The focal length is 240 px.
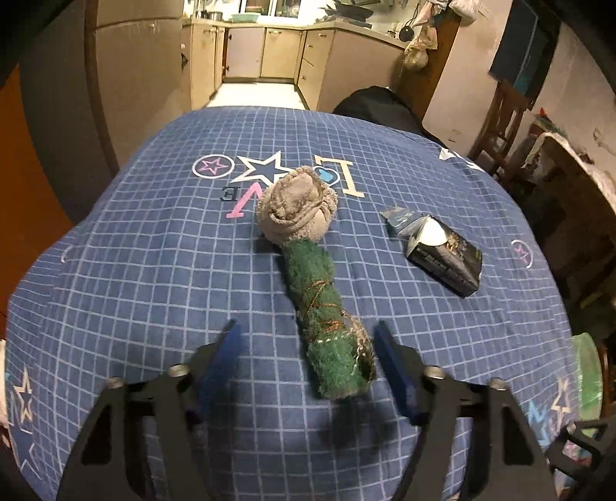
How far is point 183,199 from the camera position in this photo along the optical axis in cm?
16.8

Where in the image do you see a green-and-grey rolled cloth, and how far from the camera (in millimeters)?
[327, 308], 116 millimeters

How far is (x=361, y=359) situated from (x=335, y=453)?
5.3cm

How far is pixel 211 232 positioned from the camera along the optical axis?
154 mm

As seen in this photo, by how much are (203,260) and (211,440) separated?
0.106 meters

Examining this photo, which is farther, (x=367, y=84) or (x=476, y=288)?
(x=367, y=84)

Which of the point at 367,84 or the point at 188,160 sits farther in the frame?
the point at 367,84

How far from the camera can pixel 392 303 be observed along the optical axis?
14.5 centimetres

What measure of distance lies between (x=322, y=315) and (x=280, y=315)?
27 mm

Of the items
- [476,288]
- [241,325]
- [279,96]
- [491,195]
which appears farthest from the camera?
[279,96]

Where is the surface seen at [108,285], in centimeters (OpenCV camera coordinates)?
(-13.2, 1.5, 11.6)

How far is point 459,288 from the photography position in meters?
0.153

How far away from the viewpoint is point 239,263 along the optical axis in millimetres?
143

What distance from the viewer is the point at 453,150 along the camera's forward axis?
4.141 ft

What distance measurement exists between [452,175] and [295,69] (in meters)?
2.682

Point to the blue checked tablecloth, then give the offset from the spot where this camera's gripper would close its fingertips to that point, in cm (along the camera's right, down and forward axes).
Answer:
(154, 270), offset (-9.8, -3.0, -0.1)

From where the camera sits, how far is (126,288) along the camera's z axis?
11.8cm

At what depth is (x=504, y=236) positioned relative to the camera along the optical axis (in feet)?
0.735

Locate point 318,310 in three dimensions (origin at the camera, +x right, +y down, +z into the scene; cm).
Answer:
(0.5, 2.4, 11.6)

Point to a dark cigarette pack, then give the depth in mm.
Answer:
(443, 251), 155 mm
